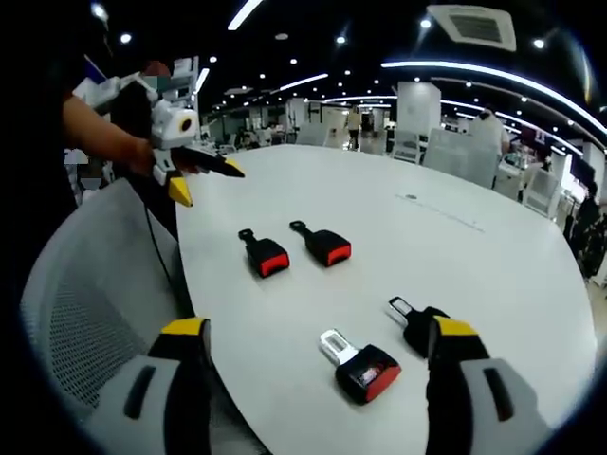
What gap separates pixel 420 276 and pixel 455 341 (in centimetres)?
23.2

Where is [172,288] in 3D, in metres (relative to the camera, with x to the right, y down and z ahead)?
(-0.224, 0.091, 0.262)

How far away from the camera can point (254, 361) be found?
0.173 metres

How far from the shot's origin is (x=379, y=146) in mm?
4827

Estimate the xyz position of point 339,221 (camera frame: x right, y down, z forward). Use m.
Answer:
(0.064, -0.025, 0.432)

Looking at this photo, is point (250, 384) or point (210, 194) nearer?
point (250, 384)

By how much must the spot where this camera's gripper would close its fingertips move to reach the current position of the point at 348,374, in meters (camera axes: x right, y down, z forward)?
(0.030, 0.061, 0.014)

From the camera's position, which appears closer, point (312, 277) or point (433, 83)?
point (312, 277)

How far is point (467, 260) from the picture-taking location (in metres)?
0.296

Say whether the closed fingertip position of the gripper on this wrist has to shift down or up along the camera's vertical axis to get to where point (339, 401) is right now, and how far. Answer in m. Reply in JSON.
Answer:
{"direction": "down", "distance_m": 0.094}

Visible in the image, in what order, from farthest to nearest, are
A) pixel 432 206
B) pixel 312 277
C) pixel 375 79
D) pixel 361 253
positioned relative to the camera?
pixel 375 79, pixel 432 206, pixel 361 253, pixel 312 277

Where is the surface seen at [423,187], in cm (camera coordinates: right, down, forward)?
(43.3, -17.3, 66.2)

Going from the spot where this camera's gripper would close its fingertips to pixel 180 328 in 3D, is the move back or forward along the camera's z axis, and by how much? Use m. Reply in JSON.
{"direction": "back", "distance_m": 0.044}

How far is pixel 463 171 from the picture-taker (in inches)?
31.97

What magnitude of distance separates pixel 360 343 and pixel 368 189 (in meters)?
0.522

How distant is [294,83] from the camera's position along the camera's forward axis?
15.595 ft

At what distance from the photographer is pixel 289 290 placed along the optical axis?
0.264 meters

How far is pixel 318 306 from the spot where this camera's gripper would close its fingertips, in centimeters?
11.8

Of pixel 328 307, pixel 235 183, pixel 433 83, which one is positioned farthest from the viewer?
pixel 433 83

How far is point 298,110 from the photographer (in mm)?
5377

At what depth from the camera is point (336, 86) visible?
5.003 metres

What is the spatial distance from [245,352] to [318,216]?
329 millimetres

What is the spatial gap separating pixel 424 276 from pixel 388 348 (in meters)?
0.145

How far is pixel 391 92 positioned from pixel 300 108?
2.855 metres

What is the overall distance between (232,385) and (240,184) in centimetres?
67.6

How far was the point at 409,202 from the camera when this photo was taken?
53.1 cm

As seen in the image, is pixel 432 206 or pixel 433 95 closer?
pixel 432 206
